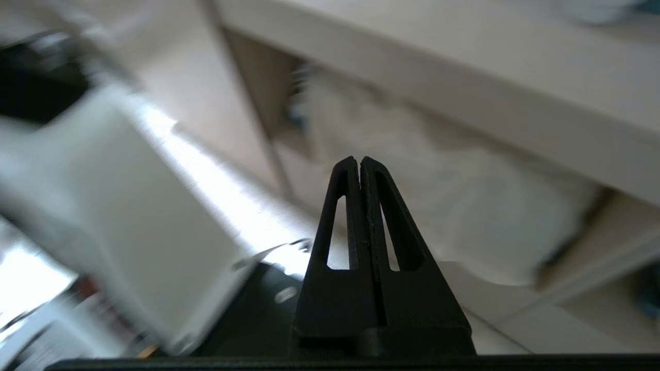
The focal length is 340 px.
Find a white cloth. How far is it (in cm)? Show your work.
Location: (453, 205)
Edges: (307, 133), (567, 242)
Apparent span = √((567 - 307)² + (242 - 133)²) = 282 px
Real span ≈ 64.8 cm
Depth = focal length · real span / apparent span = 340 · 64.8 / 282 = 78.1 cm
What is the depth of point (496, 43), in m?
0.412
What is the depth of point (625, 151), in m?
0.363
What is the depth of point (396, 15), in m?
0.467
